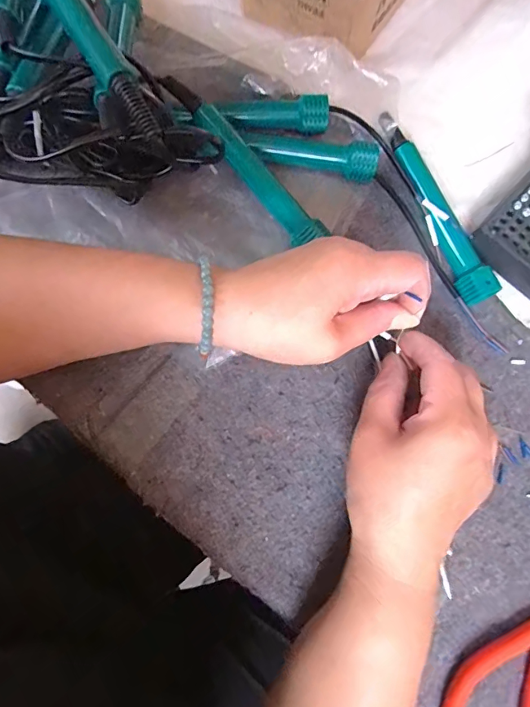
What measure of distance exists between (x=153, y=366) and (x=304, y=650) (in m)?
0.18

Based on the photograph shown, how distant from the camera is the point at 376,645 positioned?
205 millimetres

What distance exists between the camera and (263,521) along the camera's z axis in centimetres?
26.4

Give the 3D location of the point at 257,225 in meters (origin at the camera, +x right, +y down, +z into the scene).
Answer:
(-0.005, -0.088, 0.307)

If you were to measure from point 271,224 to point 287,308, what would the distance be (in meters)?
0.11

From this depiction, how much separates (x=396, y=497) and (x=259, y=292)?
12.0cm

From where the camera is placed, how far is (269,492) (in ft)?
0.88

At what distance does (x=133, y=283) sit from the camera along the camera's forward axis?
0.23m

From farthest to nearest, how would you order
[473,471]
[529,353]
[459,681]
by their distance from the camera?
[529,353] → [459,681] → [473,471]

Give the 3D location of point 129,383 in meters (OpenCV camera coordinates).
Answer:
(-0.086, 0.019, 0.281)

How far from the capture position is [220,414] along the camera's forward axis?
0.28 meters

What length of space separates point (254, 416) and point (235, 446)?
0.072 feet

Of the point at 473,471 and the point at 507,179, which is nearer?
the point at 473,471

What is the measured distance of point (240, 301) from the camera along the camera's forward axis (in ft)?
0.74

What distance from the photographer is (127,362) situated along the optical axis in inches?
11.23

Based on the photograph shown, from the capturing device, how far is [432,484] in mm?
210

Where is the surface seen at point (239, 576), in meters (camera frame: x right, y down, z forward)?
(-0.015, 0.130, 0.259)

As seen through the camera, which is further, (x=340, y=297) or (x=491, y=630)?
(x=491, y=630)

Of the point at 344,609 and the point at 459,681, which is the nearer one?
the point at 344,609

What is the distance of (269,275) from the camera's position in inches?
9.07

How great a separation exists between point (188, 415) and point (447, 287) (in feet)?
0.63

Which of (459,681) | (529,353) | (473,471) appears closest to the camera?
(473,471)

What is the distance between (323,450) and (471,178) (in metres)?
0.22
